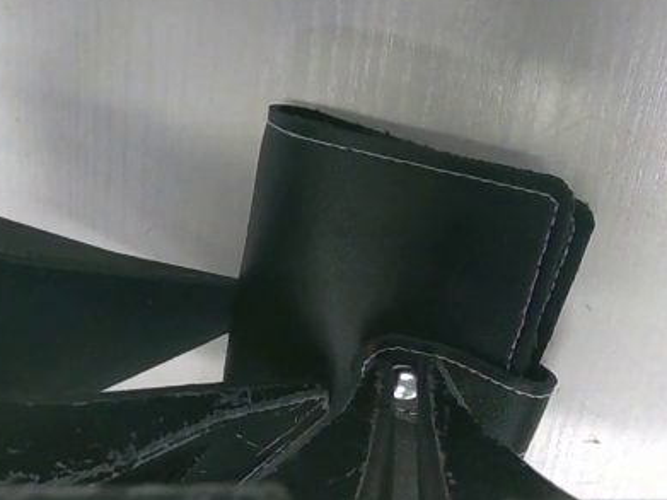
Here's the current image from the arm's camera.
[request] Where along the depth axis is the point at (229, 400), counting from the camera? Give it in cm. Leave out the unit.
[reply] 13.5
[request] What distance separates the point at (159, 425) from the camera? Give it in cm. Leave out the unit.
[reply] 11.6
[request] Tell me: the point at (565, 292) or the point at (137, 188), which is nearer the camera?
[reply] point at (565, 292)
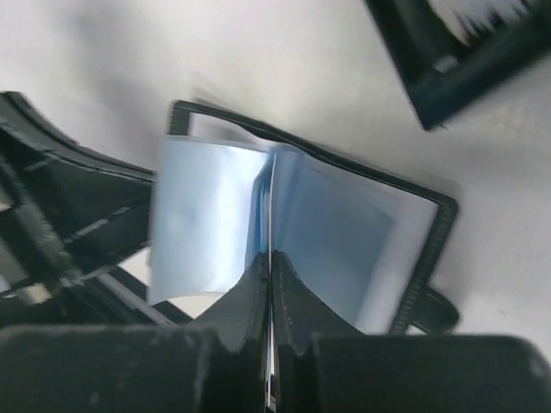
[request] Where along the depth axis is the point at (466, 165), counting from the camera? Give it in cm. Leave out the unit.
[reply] 14.8
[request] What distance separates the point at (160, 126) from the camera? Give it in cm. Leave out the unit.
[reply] 25.1
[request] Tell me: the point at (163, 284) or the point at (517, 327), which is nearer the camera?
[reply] point at (517, 327)
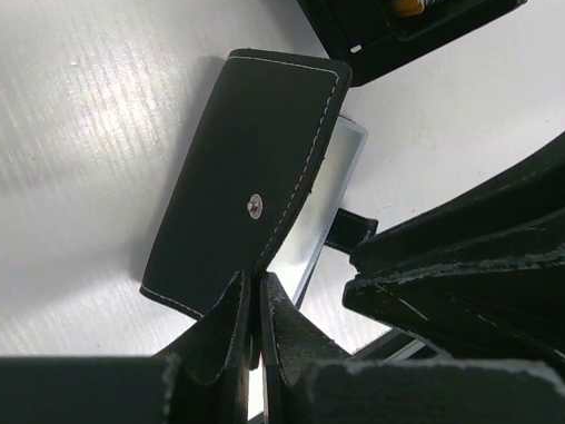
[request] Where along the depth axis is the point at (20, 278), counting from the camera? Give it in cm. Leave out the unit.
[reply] 15.8
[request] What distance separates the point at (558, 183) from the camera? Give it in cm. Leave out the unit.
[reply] 13.1
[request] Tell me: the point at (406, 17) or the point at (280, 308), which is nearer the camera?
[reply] point at (280, 308)
